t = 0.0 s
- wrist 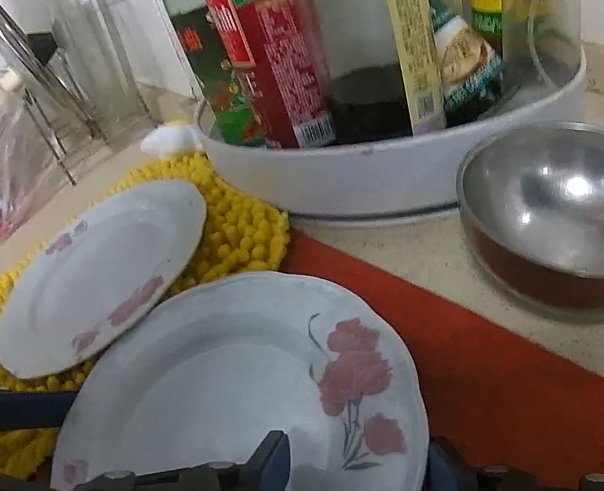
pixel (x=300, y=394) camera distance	16.6 centimetres.
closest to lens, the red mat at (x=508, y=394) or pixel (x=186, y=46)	The red mat at (x=508, y=394).
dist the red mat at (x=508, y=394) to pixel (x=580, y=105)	19.6 centimetres.
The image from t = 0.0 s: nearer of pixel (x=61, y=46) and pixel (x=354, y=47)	Pixel (x=354, y=47).
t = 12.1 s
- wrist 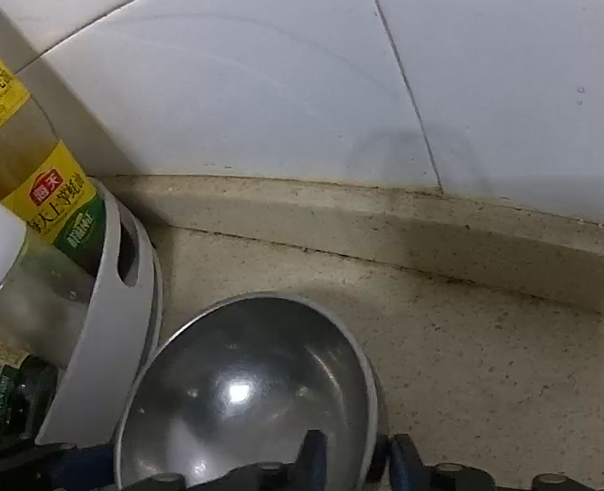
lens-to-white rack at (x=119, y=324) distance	25.1 centimetres.
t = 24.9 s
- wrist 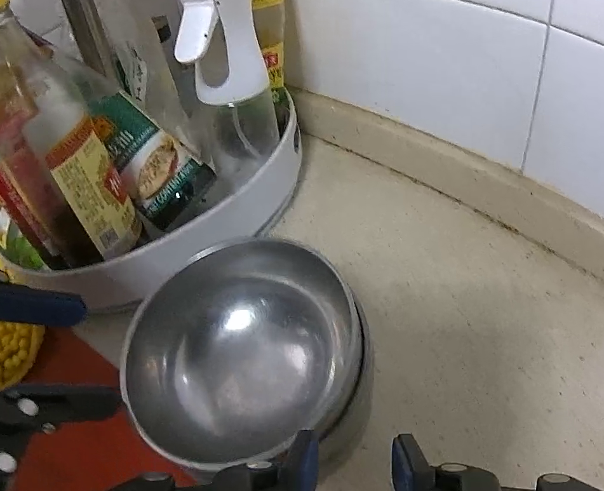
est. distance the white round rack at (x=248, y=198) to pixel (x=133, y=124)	10.2 centimetres.
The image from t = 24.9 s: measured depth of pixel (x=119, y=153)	32.0 centimetres.
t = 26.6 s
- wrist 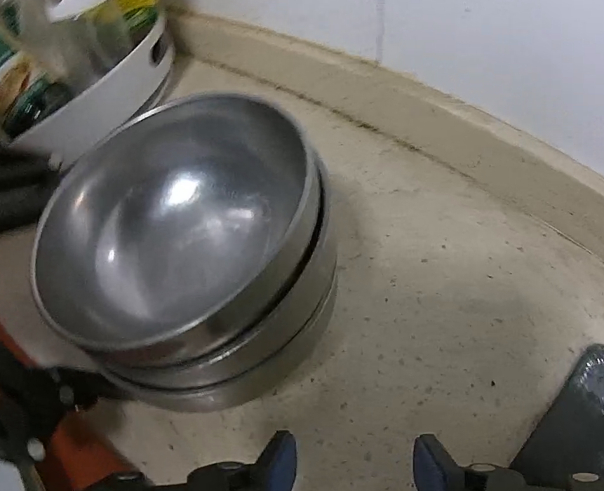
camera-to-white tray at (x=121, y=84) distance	32.8 centimetres.
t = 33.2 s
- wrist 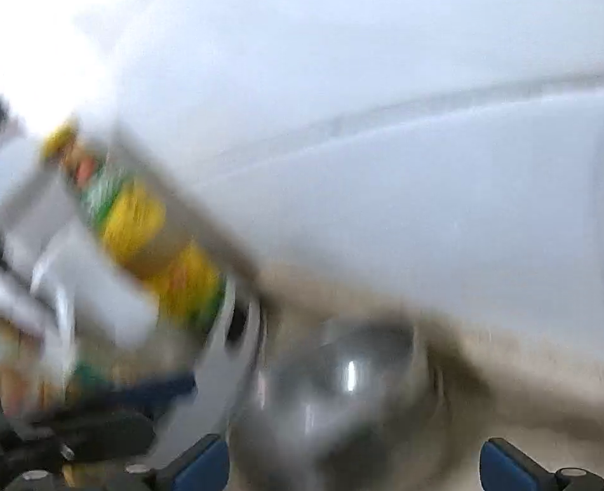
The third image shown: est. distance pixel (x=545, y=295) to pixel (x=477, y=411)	10.7 centimetres.
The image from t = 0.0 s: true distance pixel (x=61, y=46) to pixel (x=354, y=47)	41.8 centimetres.
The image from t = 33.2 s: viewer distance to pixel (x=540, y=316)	19.9 centimetres.
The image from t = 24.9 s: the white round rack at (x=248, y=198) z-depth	33.8 centimetres.
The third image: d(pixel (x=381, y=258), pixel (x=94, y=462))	24.5 centimetres.
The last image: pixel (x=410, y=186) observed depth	20.0 centimetres.
